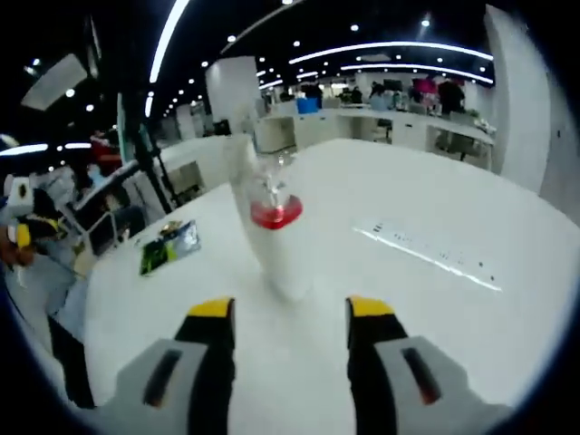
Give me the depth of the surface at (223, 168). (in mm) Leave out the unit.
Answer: 1946
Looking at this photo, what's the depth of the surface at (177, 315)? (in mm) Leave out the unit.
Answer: 210
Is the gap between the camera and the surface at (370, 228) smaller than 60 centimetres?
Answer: Yes
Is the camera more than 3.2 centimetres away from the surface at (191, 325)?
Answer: Yes
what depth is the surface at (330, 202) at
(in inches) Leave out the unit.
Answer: 15.6
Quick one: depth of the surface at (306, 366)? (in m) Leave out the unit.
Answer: 0.146
